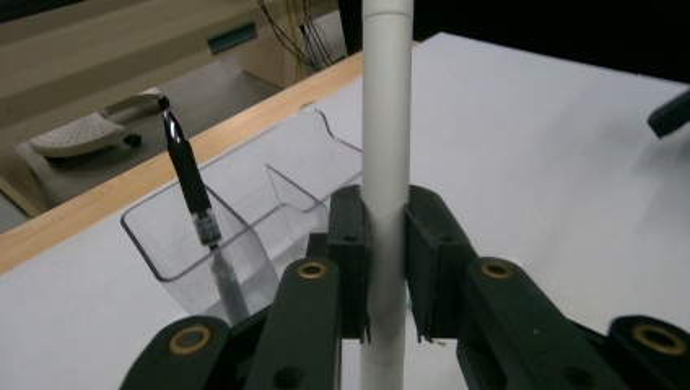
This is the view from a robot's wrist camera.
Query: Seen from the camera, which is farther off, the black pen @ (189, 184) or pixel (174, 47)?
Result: Pixel (174, 47).
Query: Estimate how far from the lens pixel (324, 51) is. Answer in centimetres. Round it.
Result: Approx. 186 centimetres.
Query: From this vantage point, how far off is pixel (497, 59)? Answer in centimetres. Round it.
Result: Approx. 47 centimetres.
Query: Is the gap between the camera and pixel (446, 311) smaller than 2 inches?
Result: Nope.
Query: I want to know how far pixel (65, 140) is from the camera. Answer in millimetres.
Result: Approx. 1494 millimetres.
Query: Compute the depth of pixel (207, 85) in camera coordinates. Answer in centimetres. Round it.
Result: Approx. 201 centimetres.
